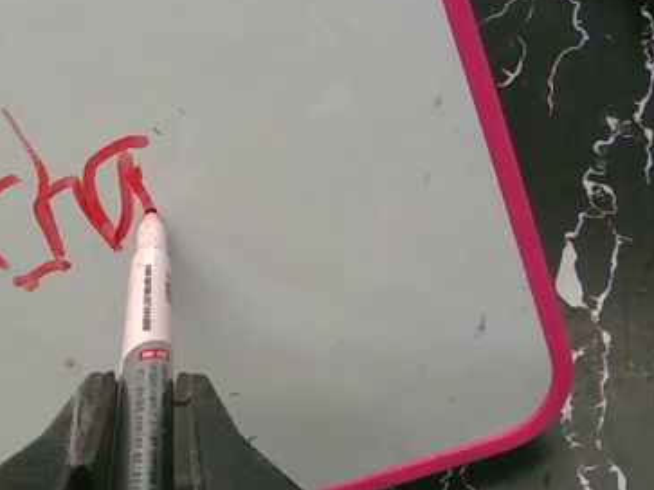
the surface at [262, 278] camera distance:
8.8 in
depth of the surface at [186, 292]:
8.8 in
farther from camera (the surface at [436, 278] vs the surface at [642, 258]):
The surface at [642, 258]
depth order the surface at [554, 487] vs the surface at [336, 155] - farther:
The surface at [554, 487]
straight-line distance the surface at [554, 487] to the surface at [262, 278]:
4.7 in
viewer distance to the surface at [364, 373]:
9.3 in
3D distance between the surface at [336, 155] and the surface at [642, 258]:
5.4 in
